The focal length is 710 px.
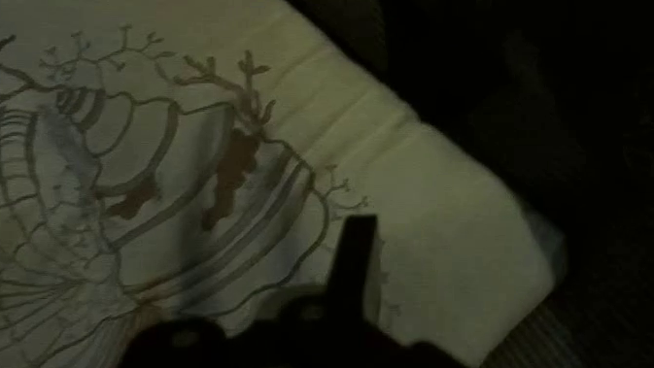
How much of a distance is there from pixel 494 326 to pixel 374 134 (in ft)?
0.41

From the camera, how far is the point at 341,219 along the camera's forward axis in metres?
0.39

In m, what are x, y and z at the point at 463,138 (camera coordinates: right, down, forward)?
(0.085, -0.029, 0.439)

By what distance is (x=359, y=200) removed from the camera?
15.45 inches

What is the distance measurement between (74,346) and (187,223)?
3.77 inches

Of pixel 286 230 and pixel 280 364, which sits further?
pixel 286 230

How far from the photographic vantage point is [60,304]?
0.44 m

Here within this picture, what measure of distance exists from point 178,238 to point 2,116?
13.0cm

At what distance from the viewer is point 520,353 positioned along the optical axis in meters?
0.37

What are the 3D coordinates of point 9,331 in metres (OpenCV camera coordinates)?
(-0.178, 0.084, 0.444)

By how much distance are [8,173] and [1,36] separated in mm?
83

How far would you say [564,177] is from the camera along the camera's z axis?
14.92 inches

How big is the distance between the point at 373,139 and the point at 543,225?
107mm

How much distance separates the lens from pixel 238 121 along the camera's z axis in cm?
41.4

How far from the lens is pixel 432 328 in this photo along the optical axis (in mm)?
375

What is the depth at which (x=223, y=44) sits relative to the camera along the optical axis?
0.43 m

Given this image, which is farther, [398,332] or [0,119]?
[0,119]

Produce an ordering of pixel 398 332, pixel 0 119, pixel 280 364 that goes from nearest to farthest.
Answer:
pixel 280 364 < pixel 398 332 < pixel 0 119

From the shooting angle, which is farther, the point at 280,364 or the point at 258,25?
the point at 258,25

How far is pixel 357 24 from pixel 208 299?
0.759 ft

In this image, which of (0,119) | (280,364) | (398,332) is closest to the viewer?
(280,364)

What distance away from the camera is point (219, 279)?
0.41 metres

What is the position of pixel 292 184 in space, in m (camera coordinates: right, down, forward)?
(-0.018, 0.000, 0.403)
